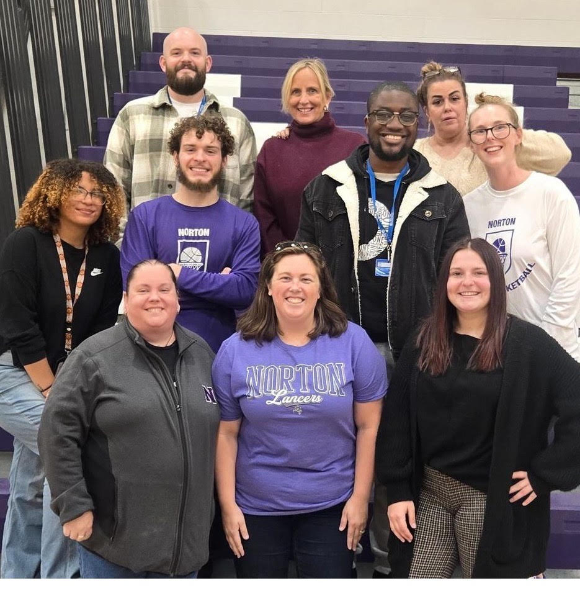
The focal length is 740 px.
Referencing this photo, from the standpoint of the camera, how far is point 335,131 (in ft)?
7.87

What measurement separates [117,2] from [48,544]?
349cm

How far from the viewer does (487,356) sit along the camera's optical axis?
1.66 m

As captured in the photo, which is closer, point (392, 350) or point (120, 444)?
point (120, 444)

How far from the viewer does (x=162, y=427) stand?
64.7 inches

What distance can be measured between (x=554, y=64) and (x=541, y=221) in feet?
12.0

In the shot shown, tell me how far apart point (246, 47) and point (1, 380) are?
3.61 meters

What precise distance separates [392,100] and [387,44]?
3469mm

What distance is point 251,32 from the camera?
18.1 feet

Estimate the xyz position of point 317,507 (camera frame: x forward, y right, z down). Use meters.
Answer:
(1.79, 0.07, 0.50)

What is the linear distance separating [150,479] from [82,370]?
28cm

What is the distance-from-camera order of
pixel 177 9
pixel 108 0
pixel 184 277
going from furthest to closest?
pixel 177 9 > pixel 108 0 > pixel 184 277

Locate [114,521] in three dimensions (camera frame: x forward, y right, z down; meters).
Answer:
(1.63, -0.39, 0.49)

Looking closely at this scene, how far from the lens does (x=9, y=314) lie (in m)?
1.82

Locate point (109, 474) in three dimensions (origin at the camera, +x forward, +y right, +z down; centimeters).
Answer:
(163, -40, 39)

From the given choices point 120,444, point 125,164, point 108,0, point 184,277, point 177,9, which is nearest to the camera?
point 120,444

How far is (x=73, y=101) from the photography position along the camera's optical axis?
11.5 ft

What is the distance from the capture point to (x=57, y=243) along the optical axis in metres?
1.92

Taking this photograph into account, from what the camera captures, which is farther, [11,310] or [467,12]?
[467,12]

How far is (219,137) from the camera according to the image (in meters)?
2.12

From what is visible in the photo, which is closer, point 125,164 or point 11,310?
point 11,310

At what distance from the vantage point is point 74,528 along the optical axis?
160 cm

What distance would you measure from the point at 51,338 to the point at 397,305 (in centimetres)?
89
